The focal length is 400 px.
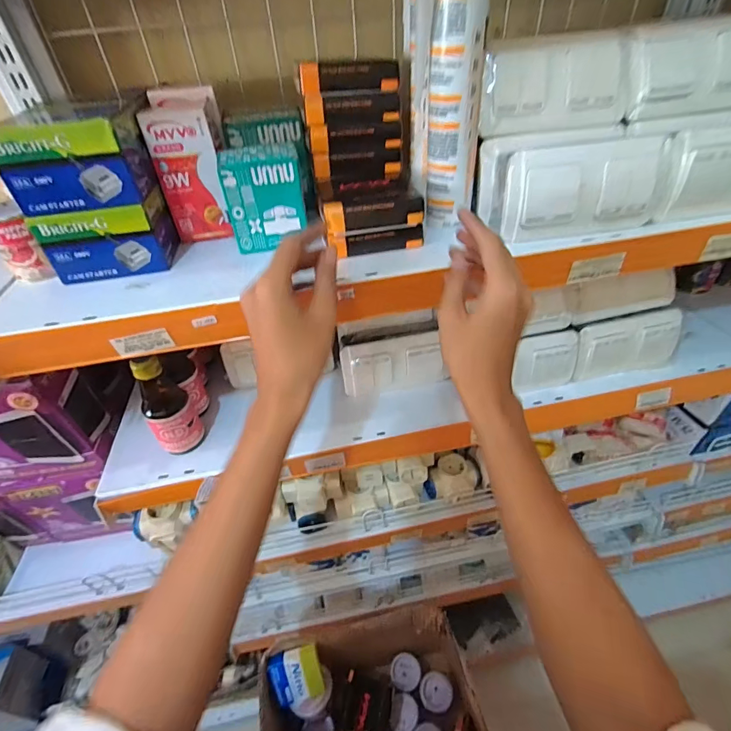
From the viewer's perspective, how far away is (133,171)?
13.75 inches

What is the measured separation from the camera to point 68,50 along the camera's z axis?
49.2 centimetres

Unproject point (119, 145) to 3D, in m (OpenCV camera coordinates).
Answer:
(-0.202, -0.180, 0.330)

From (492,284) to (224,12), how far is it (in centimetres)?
51.4

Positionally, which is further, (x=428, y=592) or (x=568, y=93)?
(x=428, y=592)

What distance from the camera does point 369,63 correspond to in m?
0.376

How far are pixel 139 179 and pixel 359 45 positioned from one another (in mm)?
375

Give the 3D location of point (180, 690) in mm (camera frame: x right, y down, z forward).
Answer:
(-98, 173, 214)

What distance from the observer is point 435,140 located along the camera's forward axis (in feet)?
1.241

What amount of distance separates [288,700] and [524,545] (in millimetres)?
615

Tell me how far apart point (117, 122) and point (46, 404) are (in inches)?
13.16

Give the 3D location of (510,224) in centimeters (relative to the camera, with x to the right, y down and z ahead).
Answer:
(13.5, -13.2, 37.7)

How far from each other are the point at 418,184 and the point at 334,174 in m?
0.091

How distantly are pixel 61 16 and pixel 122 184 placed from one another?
323 millimetres

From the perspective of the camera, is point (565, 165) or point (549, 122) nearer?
point (565, 165)

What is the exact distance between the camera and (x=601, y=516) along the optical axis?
0.821 meters

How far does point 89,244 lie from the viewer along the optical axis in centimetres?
37.3

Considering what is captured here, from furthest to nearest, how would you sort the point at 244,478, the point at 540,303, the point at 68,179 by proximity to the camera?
the point at 540,303
the point at 68,179
the point at 244,478

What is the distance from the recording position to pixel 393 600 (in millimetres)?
898

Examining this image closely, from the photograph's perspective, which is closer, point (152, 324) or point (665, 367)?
point (152, 324)

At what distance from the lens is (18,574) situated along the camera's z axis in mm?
663

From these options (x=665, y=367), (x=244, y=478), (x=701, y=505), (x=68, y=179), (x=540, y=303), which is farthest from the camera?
(x=701, y=505)

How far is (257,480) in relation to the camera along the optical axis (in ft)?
0.828
